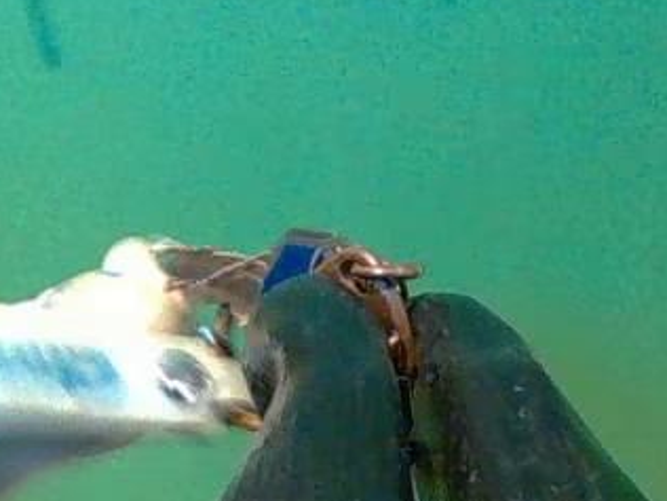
### how much farther is the spot at 361,282 compared to the spot at 275,461
Measure in centimetres.
The spot at 361,282 is farther by 3.7 centimetres.

### What's the camera's distance to the spot at 429,17 in centimetres?
Estimated at 19.3 centimetres.

### In this picture, how far from the camera is the spot at 292,483 in centimetres?
Somewhere near 6.4 centimetres.

